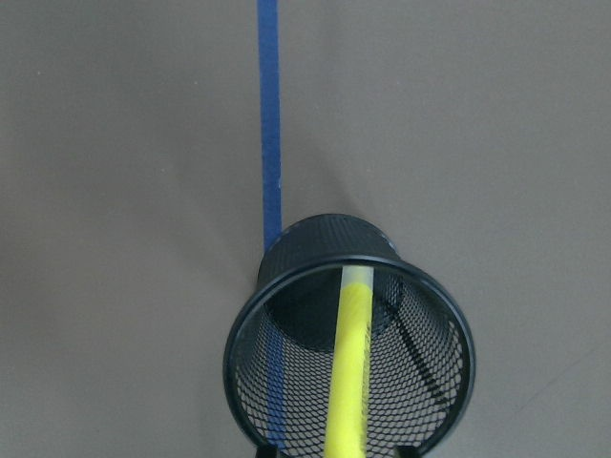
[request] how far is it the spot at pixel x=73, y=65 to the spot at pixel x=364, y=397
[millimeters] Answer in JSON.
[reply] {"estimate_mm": 210}
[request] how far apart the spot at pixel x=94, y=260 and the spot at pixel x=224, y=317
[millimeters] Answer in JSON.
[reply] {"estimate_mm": 78}
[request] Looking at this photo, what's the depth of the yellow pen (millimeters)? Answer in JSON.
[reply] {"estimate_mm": 171}
